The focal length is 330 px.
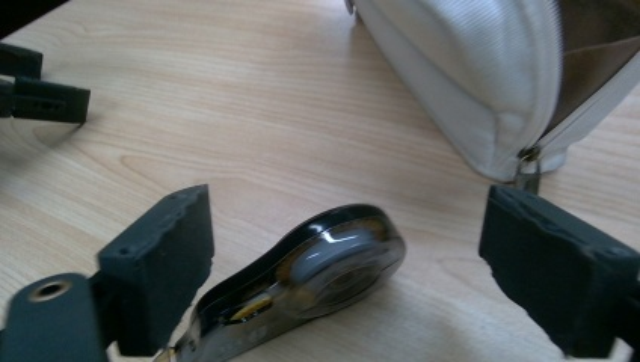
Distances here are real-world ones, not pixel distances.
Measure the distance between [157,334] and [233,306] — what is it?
0.124ft

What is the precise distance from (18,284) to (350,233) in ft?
0.541

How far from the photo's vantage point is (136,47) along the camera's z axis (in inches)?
11.19

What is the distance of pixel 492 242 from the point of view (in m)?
0.087

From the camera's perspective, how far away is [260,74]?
0.234 metres

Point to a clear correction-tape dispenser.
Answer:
(332, 267)

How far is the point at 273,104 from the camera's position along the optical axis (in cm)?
21.0

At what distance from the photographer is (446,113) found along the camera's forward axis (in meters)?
0.158

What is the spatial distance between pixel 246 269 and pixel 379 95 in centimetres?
13.9

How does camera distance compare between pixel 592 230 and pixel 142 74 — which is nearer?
pixel 592 230

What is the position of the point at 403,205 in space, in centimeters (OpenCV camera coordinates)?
(3.9, 1.2, 15.2)

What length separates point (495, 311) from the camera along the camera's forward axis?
0.394 ft

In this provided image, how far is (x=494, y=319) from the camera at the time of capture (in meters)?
0.119

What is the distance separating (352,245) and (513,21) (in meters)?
0.076

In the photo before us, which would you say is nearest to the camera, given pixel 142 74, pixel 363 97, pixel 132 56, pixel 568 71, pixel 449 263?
pixel 568 71

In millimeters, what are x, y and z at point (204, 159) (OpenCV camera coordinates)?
(-66, -12, 189)

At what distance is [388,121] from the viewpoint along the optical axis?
18.8 cm

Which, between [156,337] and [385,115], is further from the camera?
[385,115]
